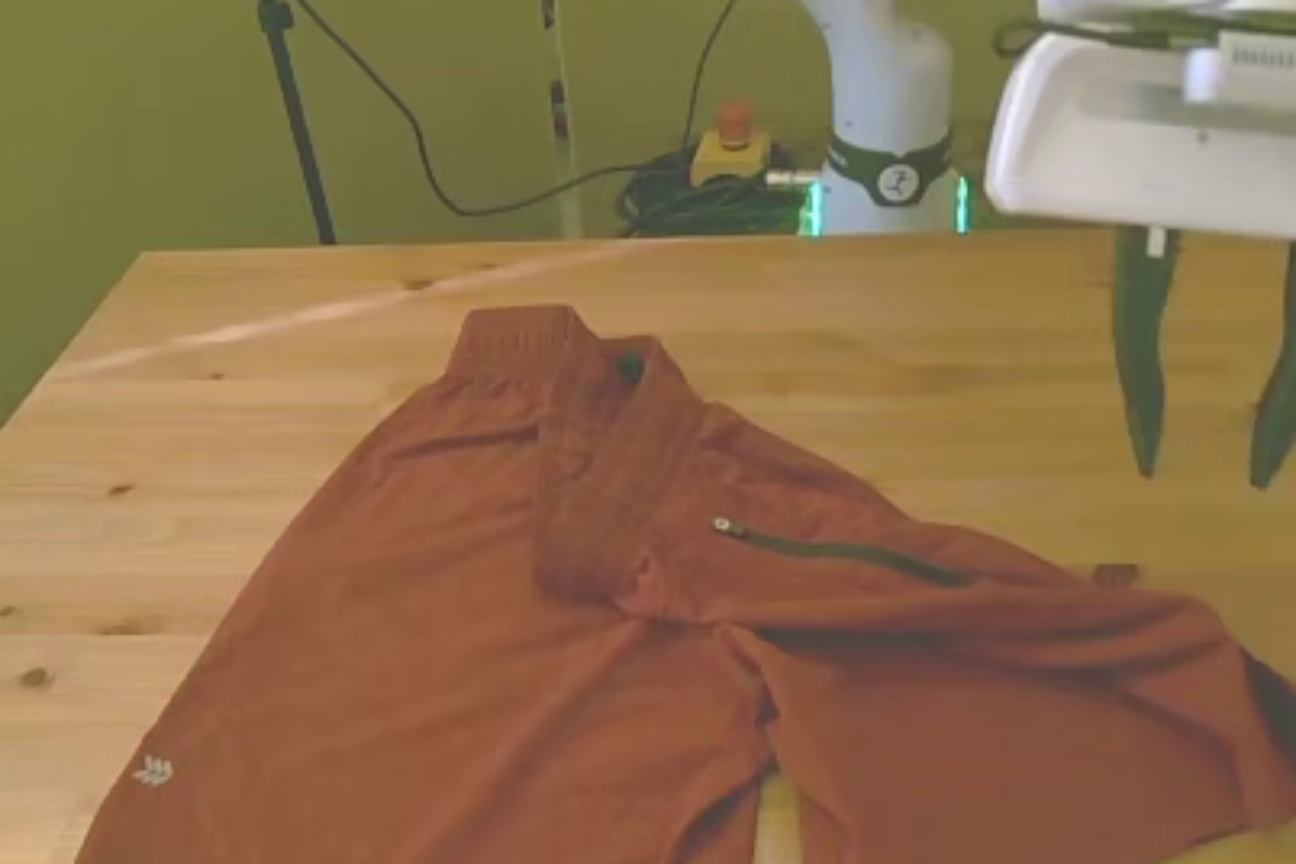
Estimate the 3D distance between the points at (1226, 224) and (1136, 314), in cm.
4.8
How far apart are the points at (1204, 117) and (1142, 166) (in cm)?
3.0
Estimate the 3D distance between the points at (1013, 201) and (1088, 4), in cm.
7.8
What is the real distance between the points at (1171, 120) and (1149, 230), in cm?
4.3
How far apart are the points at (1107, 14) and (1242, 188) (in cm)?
8.5
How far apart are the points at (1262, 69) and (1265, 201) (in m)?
0.050
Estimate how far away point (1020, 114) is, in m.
0.484
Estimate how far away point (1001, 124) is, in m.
0.488
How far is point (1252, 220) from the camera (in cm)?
48.3
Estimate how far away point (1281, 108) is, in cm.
48.1
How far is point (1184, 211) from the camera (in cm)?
48.5
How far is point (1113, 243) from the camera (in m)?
0.507
